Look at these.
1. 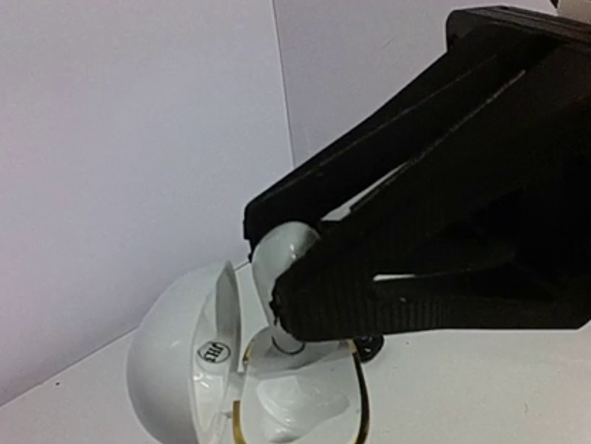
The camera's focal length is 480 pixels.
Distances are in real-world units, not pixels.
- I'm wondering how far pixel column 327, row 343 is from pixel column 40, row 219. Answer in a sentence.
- A straight line from pixel column 40, row 219 to pixel column 327, row 343 would be 61.1 centimetres long.
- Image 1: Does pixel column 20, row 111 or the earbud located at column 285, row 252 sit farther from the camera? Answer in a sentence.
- Comparing how far pixel column 20, row 111 and the earbud located at column 285, row 252 are from the camera, the farther is pixel column 20, row 111.
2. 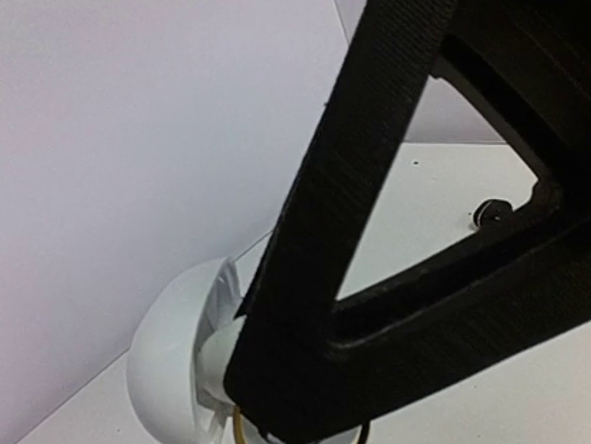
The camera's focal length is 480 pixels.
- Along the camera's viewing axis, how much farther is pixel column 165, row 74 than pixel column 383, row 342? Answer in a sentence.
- The camera's distance to pixel column 165, row 74 is greater than its distance to pixel column 383, row 342 by 58.2 centimetres.
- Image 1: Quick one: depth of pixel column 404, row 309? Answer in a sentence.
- From where the picture was taken, pixel column 404, row 309 is about 9.0 centimetres away.
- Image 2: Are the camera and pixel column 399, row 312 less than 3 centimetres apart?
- No
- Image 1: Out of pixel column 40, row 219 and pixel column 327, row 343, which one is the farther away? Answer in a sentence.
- Seen from the camera, of pixel column 40, row 219 and pixel column 327, row 343 the further one is pixel column 40, row 219.
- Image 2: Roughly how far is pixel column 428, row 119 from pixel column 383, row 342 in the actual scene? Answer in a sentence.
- As the crow flies, pixel column 428, row 119 to pixel column 383, row 342 is 89.9 centimetres.
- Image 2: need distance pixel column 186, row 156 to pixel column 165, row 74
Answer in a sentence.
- The distance from pixel column 186, row 156 to pixel column 165, row 74 is 12.3 centimetres.
